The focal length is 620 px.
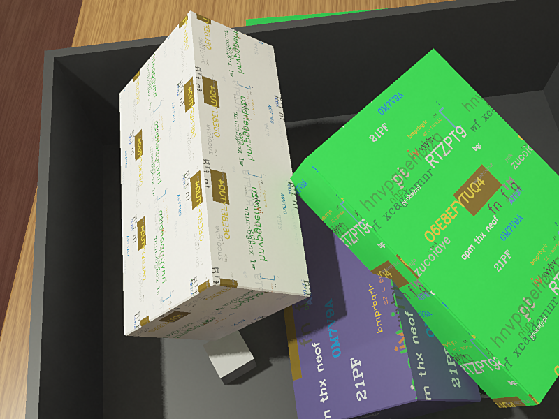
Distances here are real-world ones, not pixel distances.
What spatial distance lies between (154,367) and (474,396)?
0.733ft

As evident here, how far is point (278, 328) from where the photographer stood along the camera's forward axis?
463mm

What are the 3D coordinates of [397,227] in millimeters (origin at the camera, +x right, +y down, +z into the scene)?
(65, 10, 346)

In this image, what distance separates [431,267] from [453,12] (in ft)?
0.66

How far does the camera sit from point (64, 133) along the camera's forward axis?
436 millimetres

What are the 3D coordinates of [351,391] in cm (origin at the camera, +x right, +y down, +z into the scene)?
(4.2, 10.7, 36.6)

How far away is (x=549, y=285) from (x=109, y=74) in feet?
1.08

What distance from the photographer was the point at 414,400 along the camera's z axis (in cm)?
33.2

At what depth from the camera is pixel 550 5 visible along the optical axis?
0.45 m

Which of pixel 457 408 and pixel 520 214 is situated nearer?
pixel 520 214

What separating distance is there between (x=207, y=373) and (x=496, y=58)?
0.33m

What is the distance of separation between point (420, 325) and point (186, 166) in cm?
16.1

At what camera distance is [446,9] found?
0.44 meters

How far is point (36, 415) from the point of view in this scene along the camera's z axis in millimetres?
329

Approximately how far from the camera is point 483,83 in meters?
0.53

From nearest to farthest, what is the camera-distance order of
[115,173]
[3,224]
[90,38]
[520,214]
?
[520,214], [115,173], [90,38], [3,224]

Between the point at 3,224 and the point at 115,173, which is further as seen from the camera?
the point at 3,224

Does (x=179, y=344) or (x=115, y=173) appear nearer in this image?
(x=179, y=344)

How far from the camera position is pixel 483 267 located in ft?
1.16

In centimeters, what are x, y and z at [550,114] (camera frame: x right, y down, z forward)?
(23.2, -8.2, 53.5)

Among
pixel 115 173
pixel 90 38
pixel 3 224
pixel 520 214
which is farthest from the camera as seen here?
pixel 3 224

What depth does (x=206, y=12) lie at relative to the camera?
60.4cm

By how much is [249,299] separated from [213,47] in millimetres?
154
